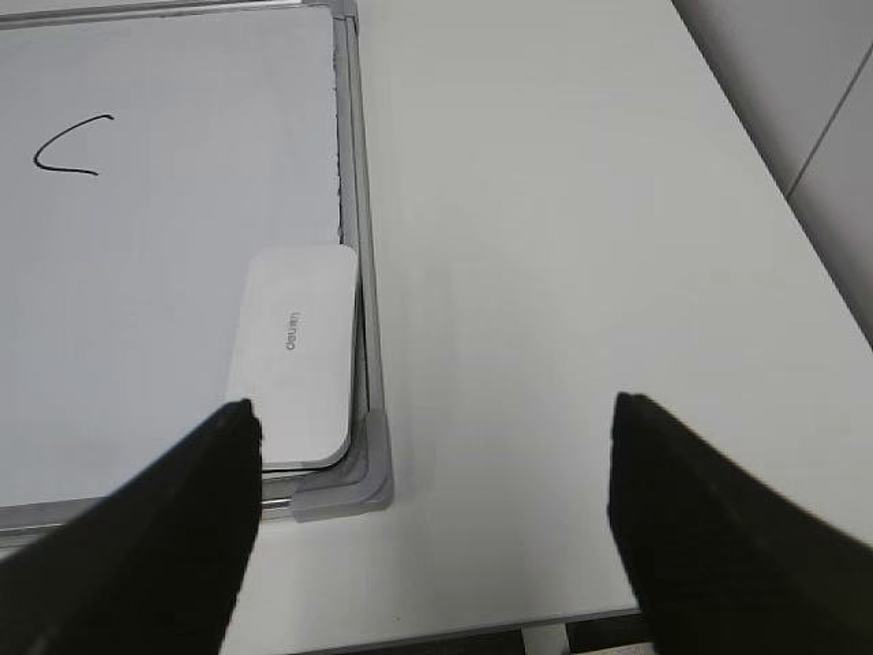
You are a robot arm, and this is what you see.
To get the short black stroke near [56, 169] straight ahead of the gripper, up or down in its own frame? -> down
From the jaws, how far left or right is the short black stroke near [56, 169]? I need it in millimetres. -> 250 millimetres to the left
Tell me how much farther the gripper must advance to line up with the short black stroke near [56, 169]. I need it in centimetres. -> about 36.5 centimetres
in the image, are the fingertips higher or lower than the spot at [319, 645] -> higher
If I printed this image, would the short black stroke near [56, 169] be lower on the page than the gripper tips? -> no
